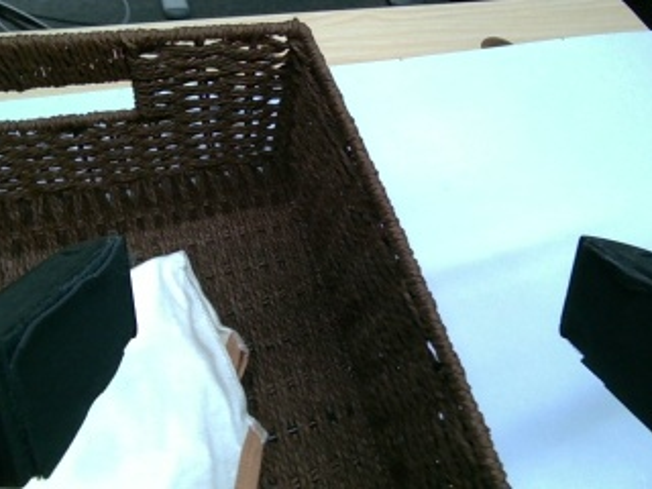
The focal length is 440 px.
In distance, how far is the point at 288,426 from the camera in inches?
9.86

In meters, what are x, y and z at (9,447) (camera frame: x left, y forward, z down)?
(0.042, 0.057, 0.027)

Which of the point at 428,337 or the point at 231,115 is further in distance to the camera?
the point at 231,115

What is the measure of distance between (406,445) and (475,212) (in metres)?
0.204

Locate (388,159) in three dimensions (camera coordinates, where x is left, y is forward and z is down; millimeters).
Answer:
(-51, 362, -69)

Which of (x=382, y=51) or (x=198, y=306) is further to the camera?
(x=382, y=51)

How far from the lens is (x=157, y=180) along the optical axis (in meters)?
0.301

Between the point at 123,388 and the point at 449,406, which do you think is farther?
the point at 123,388

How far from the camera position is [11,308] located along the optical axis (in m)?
0.062

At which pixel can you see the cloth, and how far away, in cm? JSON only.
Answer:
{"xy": [161, 406], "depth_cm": 21.8}

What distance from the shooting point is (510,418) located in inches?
11.30

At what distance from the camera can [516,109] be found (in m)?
0.424

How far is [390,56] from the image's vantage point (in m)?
0.452

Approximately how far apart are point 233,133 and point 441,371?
0.659 feet

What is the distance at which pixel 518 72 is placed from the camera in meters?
0.449

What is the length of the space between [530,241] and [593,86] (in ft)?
0.755

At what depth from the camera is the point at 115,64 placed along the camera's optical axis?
0.706ft

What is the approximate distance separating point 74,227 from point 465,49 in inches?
16.77
